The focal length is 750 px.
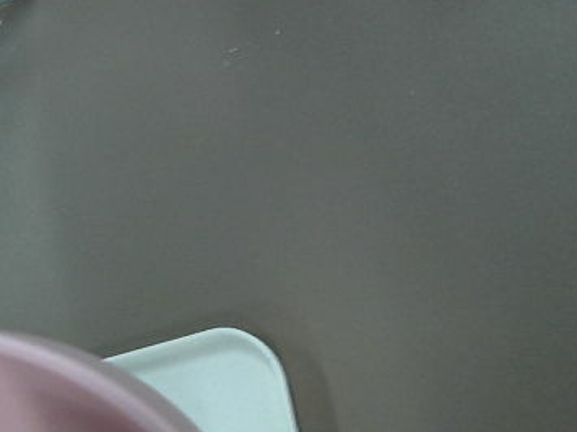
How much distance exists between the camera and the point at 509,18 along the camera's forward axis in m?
0.360

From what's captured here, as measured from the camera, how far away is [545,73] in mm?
349

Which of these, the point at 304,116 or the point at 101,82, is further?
the point at 101,82

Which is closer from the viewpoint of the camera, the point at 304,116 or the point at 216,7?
the point at 304,116

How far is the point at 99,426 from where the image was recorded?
18.6 cm

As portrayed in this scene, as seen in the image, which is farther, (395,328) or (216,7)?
(216,7)

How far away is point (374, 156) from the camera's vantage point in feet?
1.239

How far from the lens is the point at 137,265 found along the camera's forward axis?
429mm

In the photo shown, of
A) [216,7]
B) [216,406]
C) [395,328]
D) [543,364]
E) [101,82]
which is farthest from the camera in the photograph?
[101,82]

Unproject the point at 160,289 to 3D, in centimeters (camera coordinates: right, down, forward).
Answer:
(-7.3, 4.2, 42.0)

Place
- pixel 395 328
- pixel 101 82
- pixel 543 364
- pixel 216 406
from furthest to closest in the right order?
1. pixel 101 82
2. pixel 216 406
3. pixel 395 328
4. pixel 543 364

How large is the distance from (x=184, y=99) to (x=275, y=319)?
5.44 inches

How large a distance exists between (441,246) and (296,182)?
82 millimetres

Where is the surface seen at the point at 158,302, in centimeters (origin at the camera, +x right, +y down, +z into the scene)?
(-7.4, 4.9, 42.0)

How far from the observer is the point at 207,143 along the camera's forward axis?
1.378ft

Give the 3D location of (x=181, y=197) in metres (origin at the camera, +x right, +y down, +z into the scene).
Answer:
(-0.061, -0.011, 0.423)

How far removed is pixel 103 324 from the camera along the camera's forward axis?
1.424 feet

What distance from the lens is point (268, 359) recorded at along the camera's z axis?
1.246 ft

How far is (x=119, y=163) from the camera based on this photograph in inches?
17.50

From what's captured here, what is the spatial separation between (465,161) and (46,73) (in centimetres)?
27.5

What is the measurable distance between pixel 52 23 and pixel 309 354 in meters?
0.275

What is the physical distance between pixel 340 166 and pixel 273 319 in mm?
85

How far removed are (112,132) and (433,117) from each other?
0.193 m
